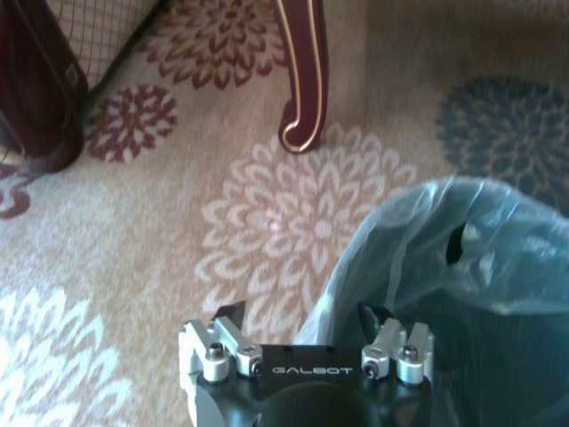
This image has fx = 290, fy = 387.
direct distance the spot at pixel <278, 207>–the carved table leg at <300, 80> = 19.3 cm
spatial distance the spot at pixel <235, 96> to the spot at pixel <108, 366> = 54.8 cm
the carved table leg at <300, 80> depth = 55.4 cm
